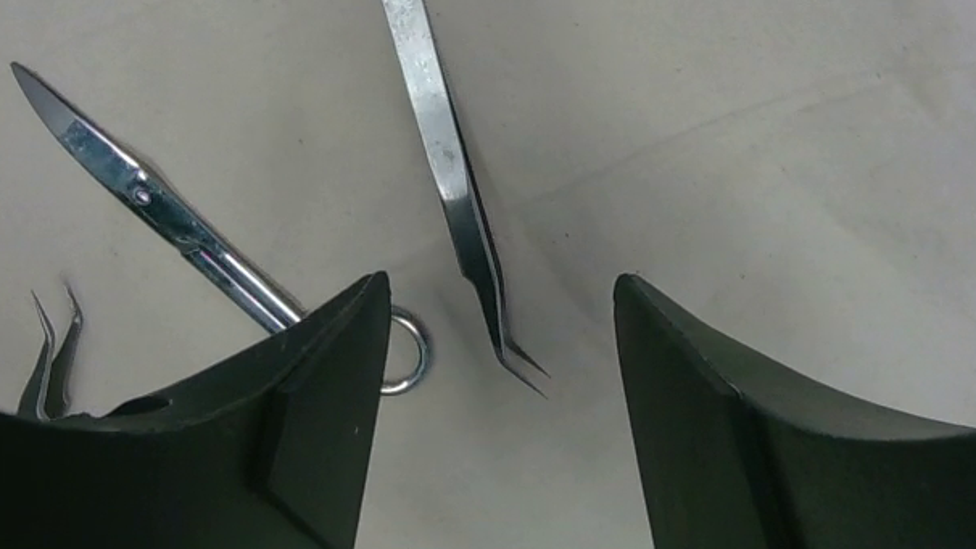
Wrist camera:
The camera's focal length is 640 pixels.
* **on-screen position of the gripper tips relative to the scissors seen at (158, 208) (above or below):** below
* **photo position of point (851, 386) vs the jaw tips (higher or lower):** lower
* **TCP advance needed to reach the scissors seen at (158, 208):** 27 millimeters
